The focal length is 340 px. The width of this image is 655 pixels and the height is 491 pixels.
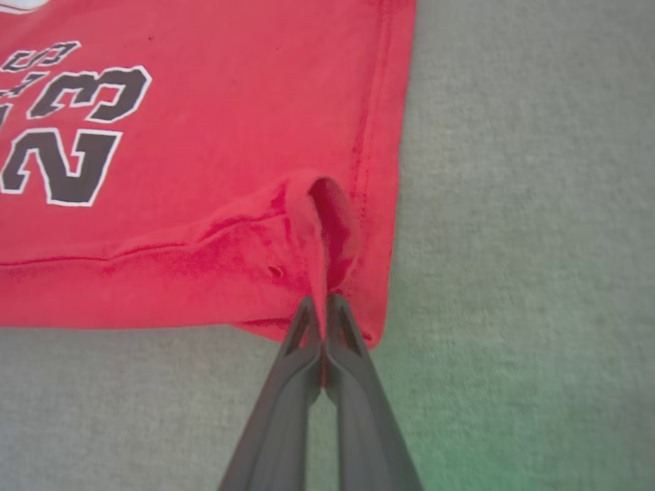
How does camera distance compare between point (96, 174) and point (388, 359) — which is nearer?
point (388, 359)

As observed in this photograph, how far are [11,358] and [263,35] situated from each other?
20.3 centimetres

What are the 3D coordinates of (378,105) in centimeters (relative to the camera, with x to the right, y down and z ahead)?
(2.2, -6.2, 14.8)

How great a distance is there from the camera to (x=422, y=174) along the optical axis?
5.58 inches

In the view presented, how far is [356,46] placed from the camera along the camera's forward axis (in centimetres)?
16.4

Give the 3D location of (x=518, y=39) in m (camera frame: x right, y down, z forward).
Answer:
(0.094, -0.102, 0.164)

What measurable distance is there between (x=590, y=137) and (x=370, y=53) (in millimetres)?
103

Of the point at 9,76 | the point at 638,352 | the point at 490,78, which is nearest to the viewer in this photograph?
the point at 638,352

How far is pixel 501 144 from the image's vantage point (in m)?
0.143

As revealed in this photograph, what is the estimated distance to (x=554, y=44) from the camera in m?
0.160

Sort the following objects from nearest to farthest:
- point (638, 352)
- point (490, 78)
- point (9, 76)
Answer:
point (638, 352) < point (490, 78) < point (9, 76)

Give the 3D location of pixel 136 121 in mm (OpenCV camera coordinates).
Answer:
(-102, -66, 174)

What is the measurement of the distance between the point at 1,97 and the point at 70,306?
17.7cm

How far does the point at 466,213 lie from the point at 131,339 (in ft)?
0.481

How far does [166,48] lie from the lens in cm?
19.3

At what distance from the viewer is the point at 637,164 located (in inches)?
5.24

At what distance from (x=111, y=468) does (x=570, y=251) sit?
0.635 ft

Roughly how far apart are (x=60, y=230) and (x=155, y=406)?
0.326 feet

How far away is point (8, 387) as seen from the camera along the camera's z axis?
14.2 centimetres

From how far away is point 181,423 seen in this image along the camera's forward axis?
126mm

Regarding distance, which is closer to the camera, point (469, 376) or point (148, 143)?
point (469, 376)

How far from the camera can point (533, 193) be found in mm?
133
